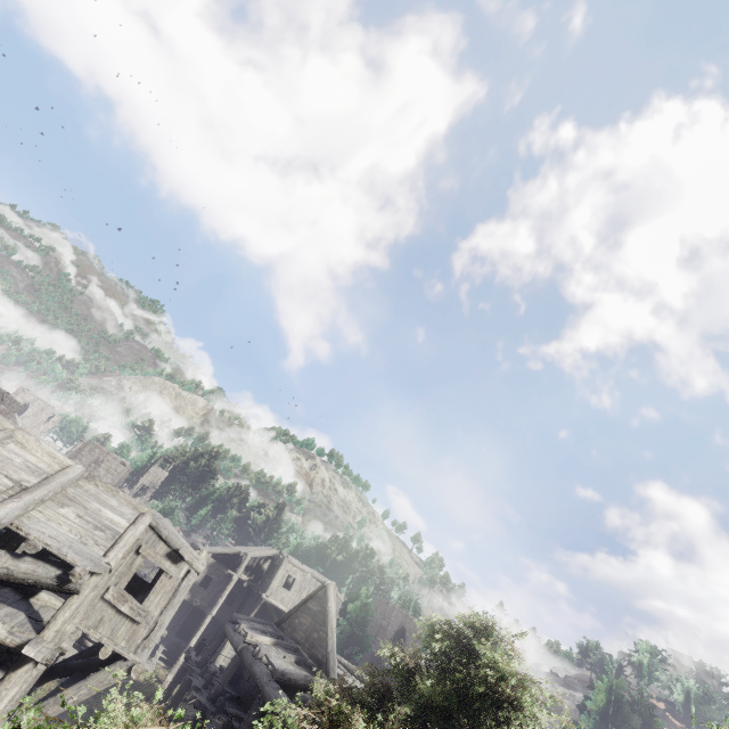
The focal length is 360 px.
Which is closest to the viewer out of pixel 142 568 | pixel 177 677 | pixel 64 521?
pixel 64 521

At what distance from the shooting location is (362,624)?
31.6 m

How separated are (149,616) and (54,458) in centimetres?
548

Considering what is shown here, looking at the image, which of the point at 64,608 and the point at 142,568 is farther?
the point at 142,568

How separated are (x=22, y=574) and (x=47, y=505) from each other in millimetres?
1694

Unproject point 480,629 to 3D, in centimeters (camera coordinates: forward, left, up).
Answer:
(1022, -324, -742)

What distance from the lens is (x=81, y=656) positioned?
42.4ft

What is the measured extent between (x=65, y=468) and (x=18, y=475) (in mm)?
1208

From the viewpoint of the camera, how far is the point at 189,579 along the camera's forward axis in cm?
1138

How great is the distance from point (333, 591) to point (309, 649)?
269cm

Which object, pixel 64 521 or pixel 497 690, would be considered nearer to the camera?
pixel 497 690

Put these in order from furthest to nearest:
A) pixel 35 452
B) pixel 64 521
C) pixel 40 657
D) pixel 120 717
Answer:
pixel 35 452
pixel 64 521
pixel 40 657
pixel 120 717

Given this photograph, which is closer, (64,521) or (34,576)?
(34,576)

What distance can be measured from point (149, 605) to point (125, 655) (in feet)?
3.92

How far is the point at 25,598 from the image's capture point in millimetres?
9570

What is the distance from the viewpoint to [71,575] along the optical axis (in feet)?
27.3

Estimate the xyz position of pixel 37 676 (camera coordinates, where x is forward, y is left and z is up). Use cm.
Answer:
(927, 833, -793)

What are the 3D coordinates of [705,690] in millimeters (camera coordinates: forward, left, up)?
(68688, -64287, -61497)

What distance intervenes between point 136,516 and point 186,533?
251 ft

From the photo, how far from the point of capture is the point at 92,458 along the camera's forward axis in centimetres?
3638

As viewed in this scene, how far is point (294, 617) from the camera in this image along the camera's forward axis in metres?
20.1

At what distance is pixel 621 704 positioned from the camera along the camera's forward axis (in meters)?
29.7

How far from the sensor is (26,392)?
204ft
